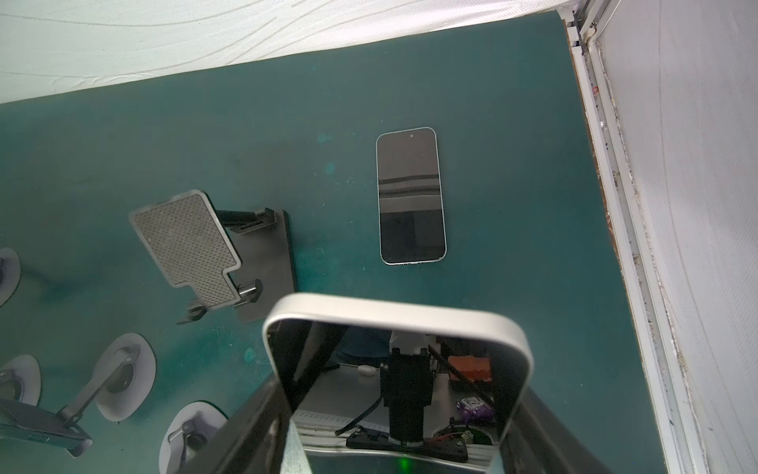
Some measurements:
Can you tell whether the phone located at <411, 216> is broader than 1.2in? yes
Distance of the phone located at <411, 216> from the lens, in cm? Close to 29.1cm.
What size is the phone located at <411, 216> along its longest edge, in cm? Somewhere around 14.7cm.
